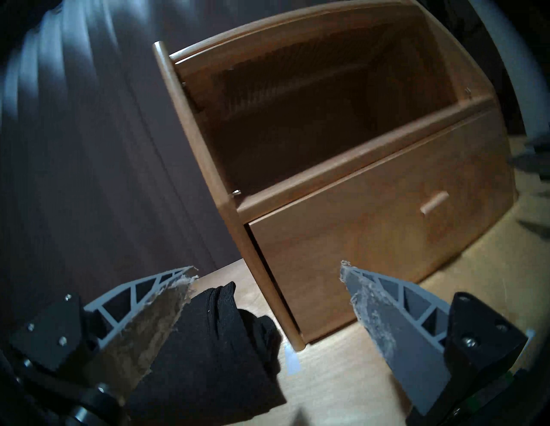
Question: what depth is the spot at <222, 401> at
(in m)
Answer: 0.196 m or so.

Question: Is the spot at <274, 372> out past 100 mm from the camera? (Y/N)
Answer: Y

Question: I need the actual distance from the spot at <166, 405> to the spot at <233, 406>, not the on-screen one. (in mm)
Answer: roughly 85 mm

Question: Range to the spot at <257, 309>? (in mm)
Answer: It's roughly 361 mm from the lens.

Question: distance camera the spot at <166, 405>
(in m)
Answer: About 0.197 m from the camera.

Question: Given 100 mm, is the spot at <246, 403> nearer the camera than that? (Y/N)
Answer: N

